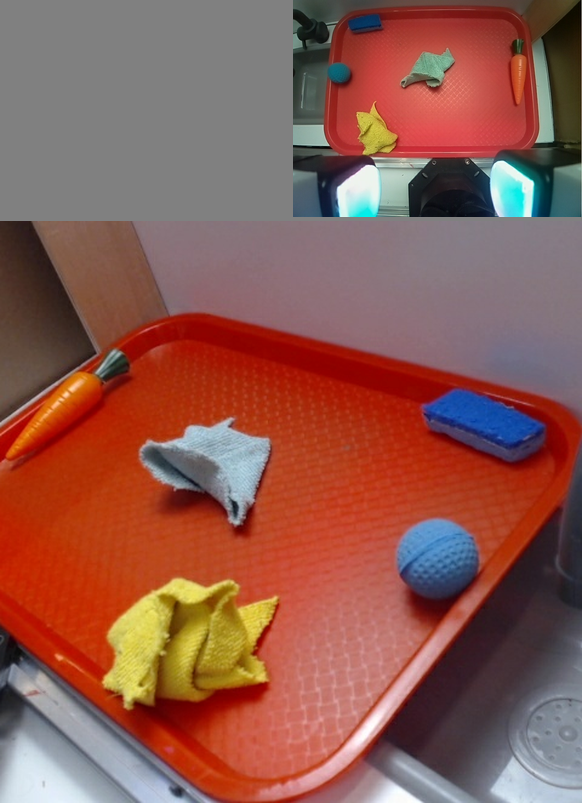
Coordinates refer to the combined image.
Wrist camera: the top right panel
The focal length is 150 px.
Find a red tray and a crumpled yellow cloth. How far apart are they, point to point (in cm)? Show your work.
Red tray: pixel (473, 130), depth ≈ 28.9 cm
Crumpled yellow cloth: pixel (374, 130), depth ≈ 24.5 cm
Gap in the image plane ≈ 17.6 cm
Depth gap = 28.9 - 24.5 = 4.4 cm
Total distance = √(gap in the image plane² + depth gap²) = √(17.6² + 4.4²) = 18.1 cm
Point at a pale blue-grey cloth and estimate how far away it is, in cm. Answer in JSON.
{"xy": [428, 70], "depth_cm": 27.6}
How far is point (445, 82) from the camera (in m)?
0.30
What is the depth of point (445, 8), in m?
0.30
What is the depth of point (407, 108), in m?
0.30
